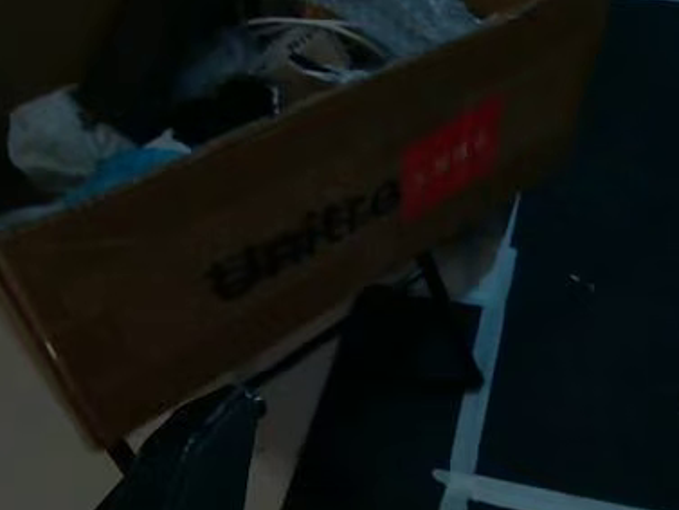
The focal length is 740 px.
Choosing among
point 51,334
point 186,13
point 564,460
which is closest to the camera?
point 51,334

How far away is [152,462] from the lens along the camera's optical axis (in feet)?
0.276

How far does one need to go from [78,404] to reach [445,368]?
1.953 feet

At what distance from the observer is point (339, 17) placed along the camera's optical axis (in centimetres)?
55.2

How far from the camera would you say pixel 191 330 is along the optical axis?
1.470 ft

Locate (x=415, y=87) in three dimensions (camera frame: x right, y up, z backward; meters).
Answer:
(0.045, 0.098, -0.440)

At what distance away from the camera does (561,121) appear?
576 mm

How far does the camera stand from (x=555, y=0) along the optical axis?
18.83 inches

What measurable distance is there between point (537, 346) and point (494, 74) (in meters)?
0.556

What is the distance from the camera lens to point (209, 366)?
1.574 feet

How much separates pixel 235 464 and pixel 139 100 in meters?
0.484

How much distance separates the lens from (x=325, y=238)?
0.474 m

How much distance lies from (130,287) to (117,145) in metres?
0.193

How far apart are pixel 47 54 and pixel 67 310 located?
0.343m

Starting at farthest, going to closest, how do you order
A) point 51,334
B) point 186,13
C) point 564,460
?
point 564,460, point 186,13, point 51,334

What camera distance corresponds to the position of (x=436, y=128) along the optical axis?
1.566ft

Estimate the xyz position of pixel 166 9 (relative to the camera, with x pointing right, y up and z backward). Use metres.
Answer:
(-0.120, 0.172, -0.554)

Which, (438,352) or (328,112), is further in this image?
(438,352)

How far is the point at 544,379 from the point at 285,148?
2.059 ft

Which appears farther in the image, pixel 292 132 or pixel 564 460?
pixel 564 460

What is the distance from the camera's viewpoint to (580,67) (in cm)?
54.9

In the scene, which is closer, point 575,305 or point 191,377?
point 191,377

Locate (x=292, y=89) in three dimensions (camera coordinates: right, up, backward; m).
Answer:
(-0.031, 0.114, -0.528)
